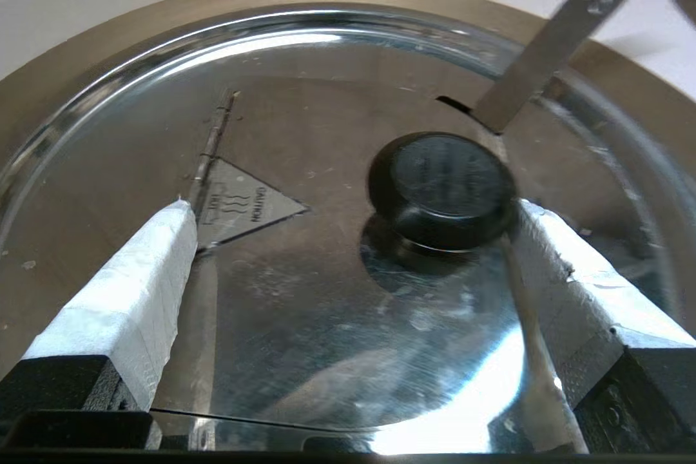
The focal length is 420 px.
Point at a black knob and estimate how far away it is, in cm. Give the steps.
Location: (441, 184)
Edges: (368, 191), (515, 191)
Apparent size = 515 - 368 = 147 px
Actual size ≈ 4.1 cm
Depth = focal length · actual size / apparent size = 420 · 4.1 / 147 = 11.7 cm
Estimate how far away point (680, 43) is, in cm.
19.3
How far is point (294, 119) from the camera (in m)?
0.164
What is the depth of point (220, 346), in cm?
11.6
